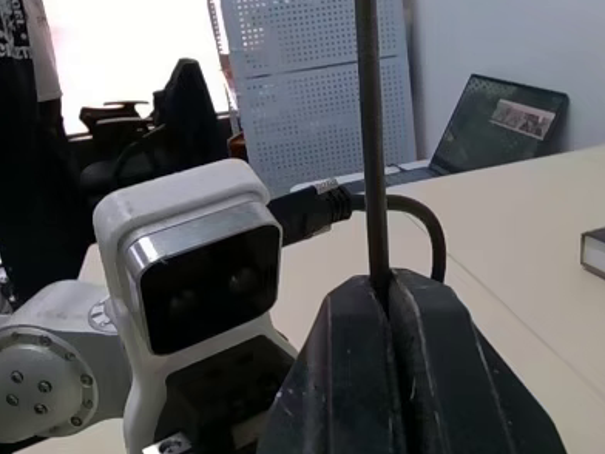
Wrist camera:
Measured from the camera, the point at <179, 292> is one hundred seventy-two millimetres away.
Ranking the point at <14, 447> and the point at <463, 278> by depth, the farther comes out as the point at <463, 278>.
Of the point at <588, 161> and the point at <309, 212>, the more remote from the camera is the point at <588, 161>.
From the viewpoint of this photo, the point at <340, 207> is two hundred thirteen millimetres away.
